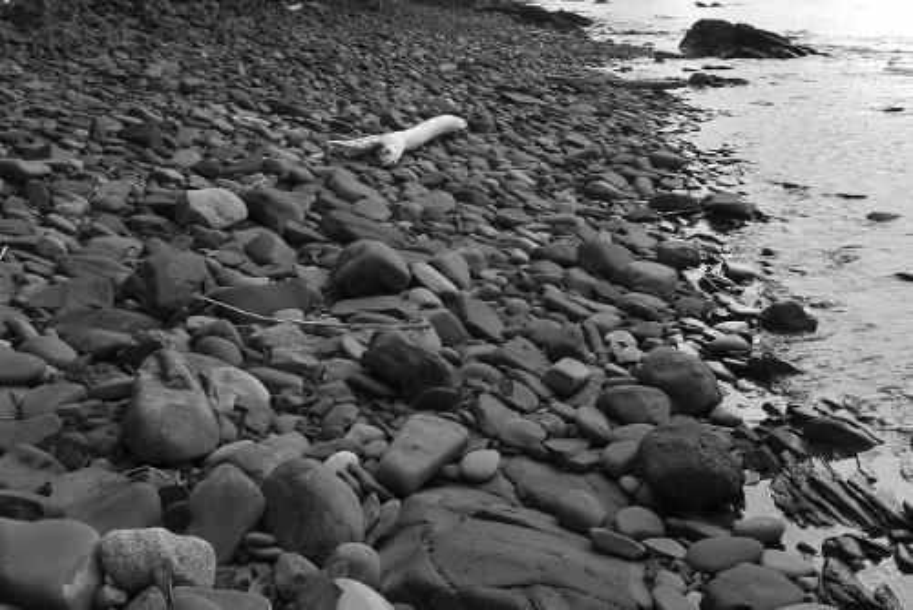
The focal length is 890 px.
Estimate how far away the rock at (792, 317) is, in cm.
517.2
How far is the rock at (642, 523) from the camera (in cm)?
297.1
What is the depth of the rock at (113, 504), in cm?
243.8
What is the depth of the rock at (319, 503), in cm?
253.9
